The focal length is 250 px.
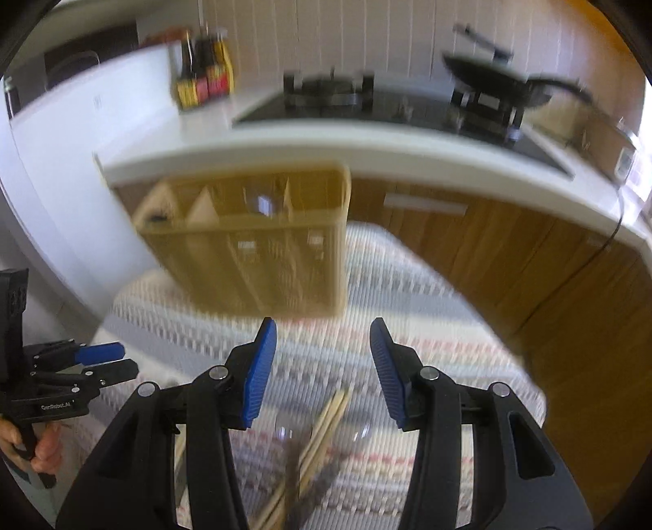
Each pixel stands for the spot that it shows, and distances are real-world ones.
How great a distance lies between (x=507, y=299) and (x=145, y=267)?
3.352 feet

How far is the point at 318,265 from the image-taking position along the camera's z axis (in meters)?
0.198

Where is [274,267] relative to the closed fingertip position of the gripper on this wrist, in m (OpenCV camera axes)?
(-0.042, -0.035, 0.069)

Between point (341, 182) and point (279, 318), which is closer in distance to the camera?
point (341, 182)

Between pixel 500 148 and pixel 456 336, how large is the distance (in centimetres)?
36.0

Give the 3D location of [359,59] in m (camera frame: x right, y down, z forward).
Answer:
(0.116, -0.683, 0.619)

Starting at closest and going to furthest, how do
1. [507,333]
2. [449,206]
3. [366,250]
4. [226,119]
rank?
[366,250]
[449,206]
[226,119]
[507,333]

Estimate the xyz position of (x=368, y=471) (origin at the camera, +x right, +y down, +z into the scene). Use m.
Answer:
(0.040, 0.188, 0.169)

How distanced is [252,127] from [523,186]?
1.520 feet

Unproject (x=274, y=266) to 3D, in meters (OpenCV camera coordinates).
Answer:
(-0.040, 0.000, 0.197)

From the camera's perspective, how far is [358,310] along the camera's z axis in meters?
0.277

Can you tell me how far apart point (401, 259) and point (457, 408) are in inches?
10.57

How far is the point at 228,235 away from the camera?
0.552 ft

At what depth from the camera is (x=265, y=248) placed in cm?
17.9

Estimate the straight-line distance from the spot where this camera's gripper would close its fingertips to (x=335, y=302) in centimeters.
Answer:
11.9

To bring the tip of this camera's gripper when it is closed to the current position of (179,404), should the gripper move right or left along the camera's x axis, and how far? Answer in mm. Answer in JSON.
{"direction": "left", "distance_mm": 48}

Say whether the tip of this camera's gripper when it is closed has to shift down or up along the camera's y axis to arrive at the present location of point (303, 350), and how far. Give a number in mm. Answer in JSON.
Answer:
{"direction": "down", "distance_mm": 51}

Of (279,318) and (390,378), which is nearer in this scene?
(390,378)

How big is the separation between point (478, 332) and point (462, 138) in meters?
0.322

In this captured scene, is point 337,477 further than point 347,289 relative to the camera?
No

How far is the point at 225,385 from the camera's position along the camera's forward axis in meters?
0.070

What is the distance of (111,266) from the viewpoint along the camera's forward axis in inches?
18.38

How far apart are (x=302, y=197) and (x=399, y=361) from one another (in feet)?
0.572

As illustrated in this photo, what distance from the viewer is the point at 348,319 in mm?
270

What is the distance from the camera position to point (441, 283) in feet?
0.947

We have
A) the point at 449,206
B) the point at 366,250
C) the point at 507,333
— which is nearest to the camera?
the point at 366,250

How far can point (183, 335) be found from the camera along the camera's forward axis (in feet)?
0.866
